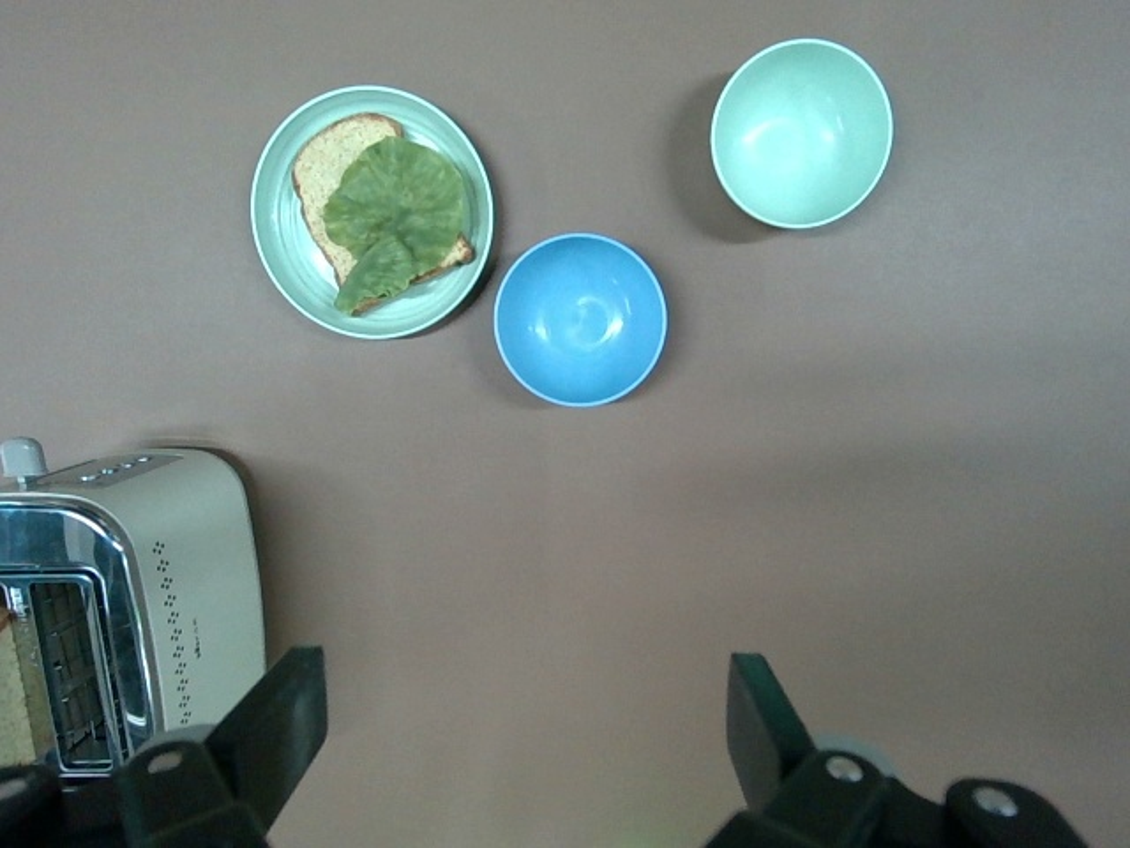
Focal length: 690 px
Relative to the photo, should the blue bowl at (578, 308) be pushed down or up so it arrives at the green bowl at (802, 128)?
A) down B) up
B) up
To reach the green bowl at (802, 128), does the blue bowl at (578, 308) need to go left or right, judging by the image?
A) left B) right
B) right
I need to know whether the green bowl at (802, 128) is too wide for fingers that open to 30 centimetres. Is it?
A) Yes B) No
B) No
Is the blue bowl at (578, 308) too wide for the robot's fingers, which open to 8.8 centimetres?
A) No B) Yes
B) Yes
